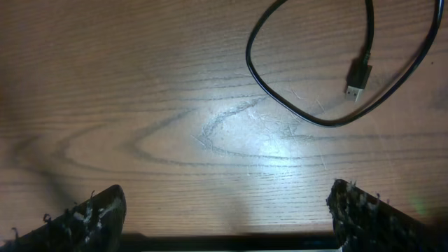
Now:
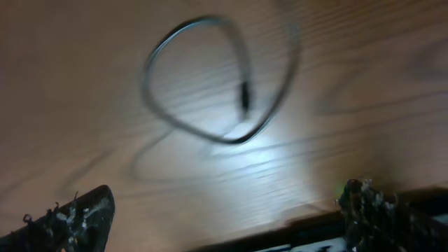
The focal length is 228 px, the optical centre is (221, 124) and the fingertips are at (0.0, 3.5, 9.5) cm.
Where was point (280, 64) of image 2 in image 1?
[412, 40]
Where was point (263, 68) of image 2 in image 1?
[390, 42]
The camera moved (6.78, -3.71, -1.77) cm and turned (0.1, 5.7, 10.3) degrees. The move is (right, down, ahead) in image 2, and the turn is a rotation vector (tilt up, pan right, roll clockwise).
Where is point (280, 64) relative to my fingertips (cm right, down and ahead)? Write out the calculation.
Match in image 1: (412, 40)
Lens distortion: small
With the camera's turn undone = (412, 40) rotated by (-0.1, -5.7, -10.3) degrees = (360, 18)
Parallax in x = 360 - 280 = 80 px
Pixels from centre = 360 - 221 = 139 px
Depth = (focal length · move right - pixels from centre · move ahead) / parallax = (228 · 6.78 - 139 · (-1.77)) / 80 = (1545.84 - (-246.03)) / 80 = 1791.87 / 80 = 22.4 cm
Right of the camera = (x - centre x) · depth / focal length = (280 - 221) · 22.4 / 228 = 5.8 cm
Down from the camera = (y - centre y) · depth / focal length = (64 - 124) · 22.4 / 228 = -5.9 cm
From the fingertips = (right, down, depth) - fingertips = (5.8, -5.9, 22.4) - (0.0, 3.5, 9.5) = (5.8, -9.4, 12.9) cm
Would the fingertips close on that exact spot? no
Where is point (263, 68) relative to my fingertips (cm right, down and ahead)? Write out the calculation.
Match in image 1: (390, 42)
Lens distortion: small
With the camera's turn undone = (390, 42) rotated by (-0.1, -5.7, -10.3) degrees = (341, 22)
Parallax in x = 341 - 263 = 78 px
Pixels from centre = 341 - 221 = 120 px
Depth = (focal length · move right - pixels from centre · move ahead) / parallax = (228 · 6.78 - 120 · (-1.77)) / 78 = (1545.84 - (-212.4)) / 78 = 1758.24 / 78 = 22.5 cm
Right of the camera = (x - centre x) · depth / focal length = (263 - 221) · 22.5 / 228 = 4.1 cm
Down from the camera = (y - centre y) · depth / focal length = (68 - 124) · 22.5 / 228 = -5.5 cm
From the fingertips = (right, down, depth) - fingertips = (4.1, -5.5, 22.5) - (0.0, 3.5, 9.5) = (4.1, -9.0, 13.0) cm
Would the fingertips close on that exact spot? no
